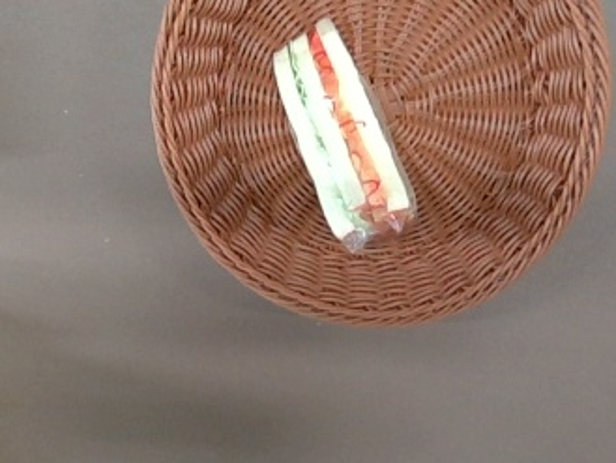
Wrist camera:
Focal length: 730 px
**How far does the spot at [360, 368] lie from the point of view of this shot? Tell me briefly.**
Maybe 584 millimeters.

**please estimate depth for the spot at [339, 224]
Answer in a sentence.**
It's roughly 426 millimeters from the lens.

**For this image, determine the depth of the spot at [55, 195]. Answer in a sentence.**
I'd estimate 571 millimeters.

